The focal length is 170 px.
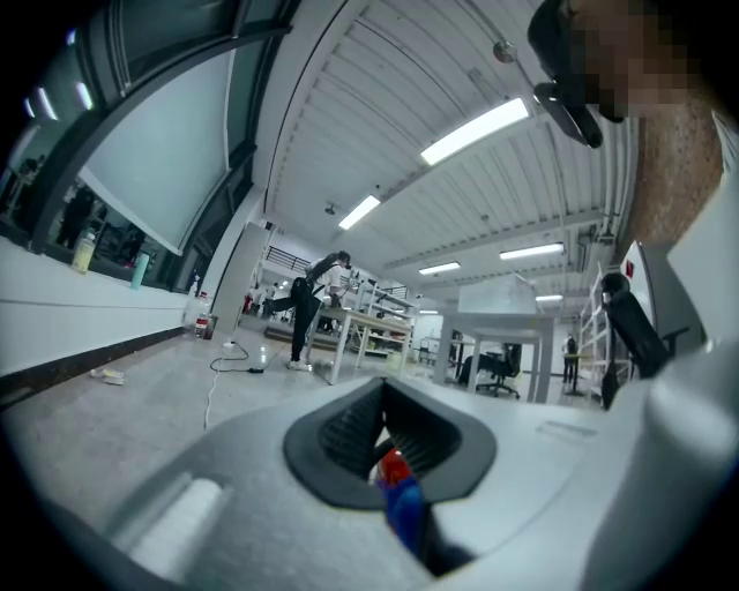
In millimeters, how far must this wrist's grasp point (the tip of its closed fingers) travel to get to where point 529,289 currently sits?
1112

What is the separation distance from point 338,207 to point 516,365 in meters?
3.95

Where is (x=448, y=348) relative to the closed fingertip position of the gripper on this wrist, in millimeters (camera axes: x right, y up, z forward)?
(360, -229, 717)

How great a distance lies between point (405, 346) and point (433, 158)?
2.15 meters

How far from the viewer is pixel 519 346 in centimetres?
204.2

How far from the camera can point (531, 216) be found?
2.10 meters

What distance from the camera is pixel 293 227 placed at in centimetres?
388.5

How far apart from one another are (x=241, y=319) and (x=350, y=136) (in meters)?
3.57

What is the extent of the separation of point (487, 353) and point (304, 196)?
409.0 cm

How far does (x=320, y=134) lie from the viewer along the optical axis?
5.644ft

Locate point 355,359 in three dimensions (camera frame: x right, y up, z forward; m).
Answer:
(-0.394, -1.248, 3.104)

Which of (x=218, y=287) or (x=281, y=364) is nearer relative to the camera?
(x=281, y=364)

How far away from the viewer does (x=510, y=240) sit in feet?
8.63

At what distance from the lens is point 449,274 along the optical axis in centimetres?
457.5

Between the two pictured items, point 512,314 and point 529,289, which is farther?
point 529,289

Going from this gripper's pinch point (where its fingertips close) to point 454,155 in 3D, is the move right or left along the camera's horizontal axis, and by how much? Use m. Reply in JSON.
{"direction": "right", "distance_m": 0.873}

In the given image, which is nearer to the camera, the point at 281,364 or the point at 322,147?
the point at 281,364

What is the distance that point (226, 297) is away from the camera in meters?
2.08

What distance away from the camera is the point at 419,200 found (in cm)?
255.6

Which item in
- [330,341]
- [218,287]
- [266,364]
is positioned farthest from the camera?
[330,341]

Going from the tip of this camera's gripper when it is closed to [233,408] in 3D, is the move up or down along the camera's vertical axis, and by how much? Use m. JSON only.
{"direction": "down", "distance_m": 0.515}

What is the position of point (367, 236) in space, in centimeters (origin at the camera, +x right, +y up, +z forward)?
(-19.3, 129.2, 384.5)

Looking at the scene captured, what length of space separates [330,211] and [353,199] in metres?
0.47

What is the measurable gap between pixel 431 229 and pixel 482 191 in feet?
3.97

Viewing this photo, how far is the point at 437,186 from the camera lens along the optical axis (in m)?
2.22

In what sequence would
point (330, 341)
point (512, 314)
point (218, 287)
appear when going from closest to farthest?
1. point (512, 314)
2. point (218, 287)
3. point (330, 341)

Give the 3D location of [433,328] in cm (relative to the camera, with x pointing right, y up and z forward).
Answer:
(157.5, -98.5, 460.5)
